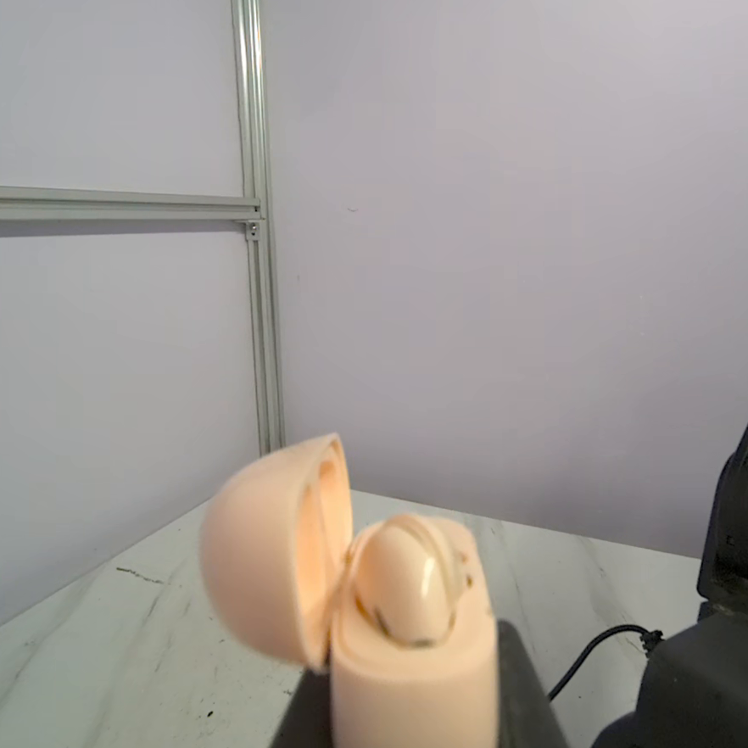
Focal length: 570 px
the pinkish-cream charging case @ column 297, row 578 z distance from camera: 3 inches.
camera depth of the pale earbud @ column 410, row 575: 3 inches.
